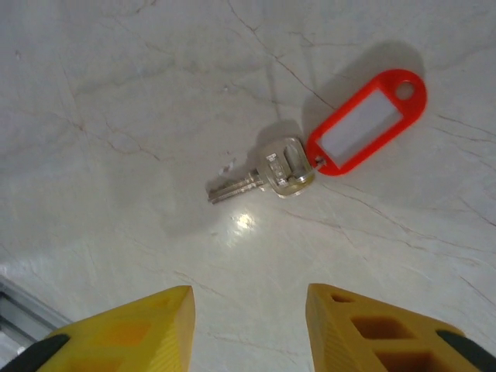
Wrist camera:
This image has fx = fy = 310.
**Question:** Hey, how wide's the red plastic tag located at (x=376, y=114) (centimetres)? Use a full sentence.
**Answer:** To fit around the red plastic tag located at (x=376, y=114), the fingers should spread 2 cm.

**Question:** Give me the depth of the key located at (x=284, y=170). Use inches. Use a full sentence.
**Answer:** The distance between the lens and the key located at (x=284, y=170) is 5 in.

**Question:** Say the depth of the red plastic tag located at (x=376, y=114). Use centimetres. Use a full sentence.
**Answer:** In this image, the depth of the red plastic tag located at (x=376, y=114) is roughly 11 cm.

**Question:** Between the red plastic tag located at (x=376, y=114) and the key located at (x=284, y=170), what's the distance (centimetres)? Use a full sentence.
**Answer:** The direct distance between the red plastic tag located at (x=376, y=114) and the key located at (x=284, y=170) works out to 4 cm.

